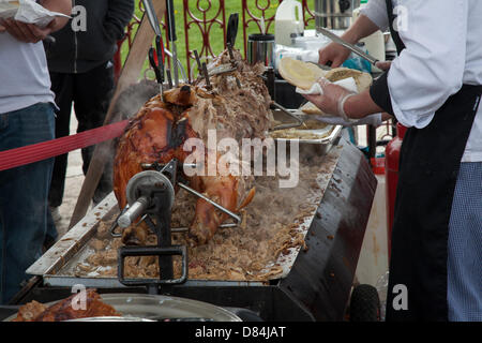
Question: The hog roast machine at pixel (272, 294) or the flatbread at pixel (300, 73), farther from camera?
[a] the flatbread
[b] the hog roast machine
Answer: [a]

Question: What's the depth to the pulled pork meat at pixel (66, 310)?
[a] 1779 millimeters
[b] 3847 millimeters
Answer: [a]

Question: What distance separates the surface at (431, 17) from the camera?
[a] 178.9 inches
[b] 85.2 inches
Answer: [b]

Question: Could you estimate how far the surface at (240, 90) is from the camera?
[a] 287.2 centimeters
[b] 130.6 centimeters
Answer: [a]

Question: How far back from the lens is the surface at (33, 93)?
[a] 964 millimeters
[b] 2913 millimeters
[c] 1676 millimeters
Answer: [b]

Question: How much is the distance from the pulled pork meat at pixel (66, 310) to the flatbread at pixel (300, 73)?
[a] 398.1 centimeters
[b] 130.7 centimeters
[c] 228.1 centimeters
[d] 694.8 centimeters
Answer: [b]

